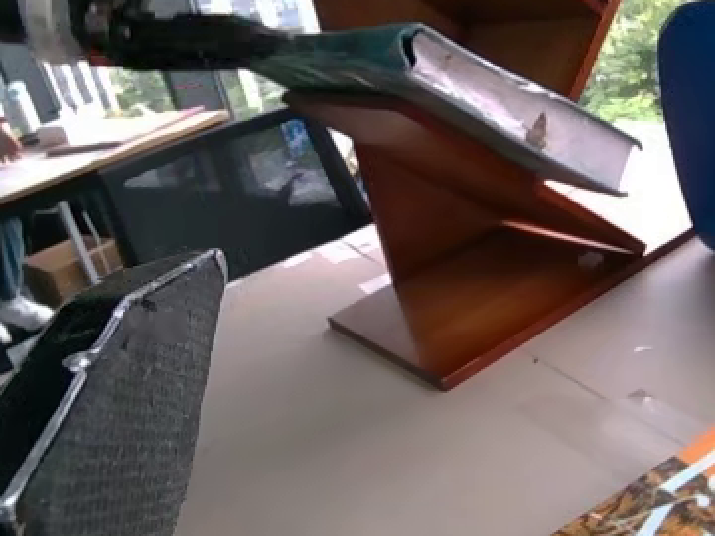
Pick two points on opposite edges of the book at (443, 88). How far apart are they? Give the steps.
Actual span: about 17.6 cm
Edges: (290, 34), (629, 153)
Span in pixels = sqrt((629 - 290)^2 + (153 - 34)^2) = 359 px
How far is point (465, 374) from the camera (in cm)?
42.5
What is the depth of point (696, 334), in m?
0.401
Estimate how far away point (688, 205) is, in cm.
45.8
